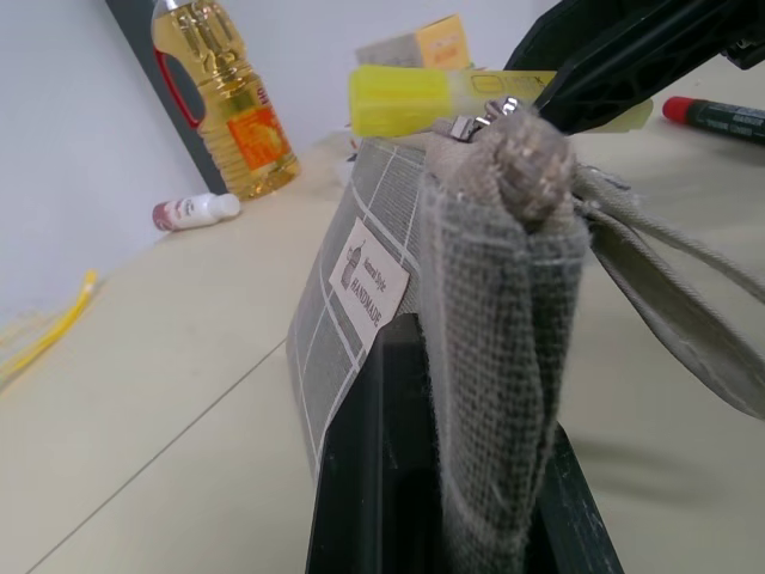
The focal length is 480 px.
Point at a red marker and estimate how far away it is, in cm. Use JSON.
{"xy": [722, 116], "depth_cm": 31.2}
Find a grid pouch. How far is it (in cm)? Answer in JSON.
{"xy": [359, 270], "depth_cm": 14.2}
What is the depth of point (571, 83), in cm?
14.2
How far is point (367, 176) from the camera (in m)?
0.153
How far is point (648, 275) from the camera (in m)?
0.074
